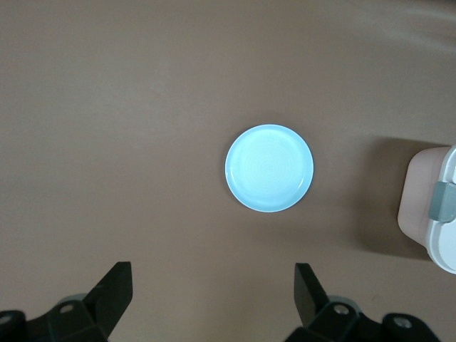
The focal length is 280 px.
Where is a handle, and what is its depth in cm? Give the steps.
Location: (436, 206)
Opposite edges: (442, 182), (442, 222)
Span in pixels = 222 - 182 = 40 px
Actual span: about 6.7 cm
Depth = focal length * actual span / span in pixels = 280 * 6.7 / 40 = 46.9 cm
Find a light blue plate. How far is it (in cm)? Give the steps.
Location: (270, 169)
Opposite edges: (224, 168), (313, 168)
Span in pixels = 313 - 224 = 89 px
Actual span: about 18.7 cm
Depth = focal length * actual span / span in pixels = 280 * 18.7 / 89 = 58.8 cm
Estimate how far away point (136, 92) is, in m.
0.583
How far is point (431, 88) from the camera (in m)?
0.580
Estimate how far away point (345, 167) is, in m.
0.598
